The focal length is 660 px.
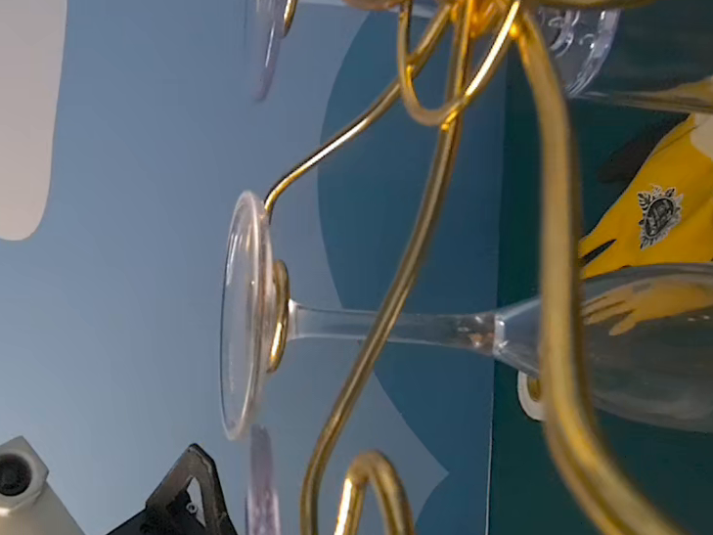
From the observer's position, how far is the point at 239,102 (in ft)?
2.53

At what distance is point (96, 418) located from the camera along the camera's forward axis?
68.1 cm

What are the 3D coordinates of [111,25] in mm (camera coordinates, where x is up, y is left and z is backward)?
(251, 280, -737)

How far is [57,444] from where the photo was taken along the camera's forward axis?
66.5 centimetres

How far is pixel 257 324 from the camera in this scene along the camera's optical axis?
13.9 centimetres

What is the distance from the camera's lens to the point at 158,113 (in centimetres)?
74.2

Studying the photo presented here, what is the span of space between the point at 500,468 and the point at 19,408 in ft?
1.71

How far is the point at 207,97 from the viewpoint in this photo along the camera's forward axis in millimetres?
762

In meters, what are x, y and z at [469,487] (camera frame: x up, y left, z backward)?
(-0.246, -0.130, -0.792)

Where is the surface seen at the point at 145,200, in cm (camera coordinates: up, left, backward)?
(7.0, 24.2, -72.7)

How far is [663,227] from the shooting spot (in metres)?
0.51

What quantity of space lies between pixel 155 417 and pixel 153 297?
4.93 inches

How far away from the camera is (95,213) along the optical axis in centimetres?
70.8

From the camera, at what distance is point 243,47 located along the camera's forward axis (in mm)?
781
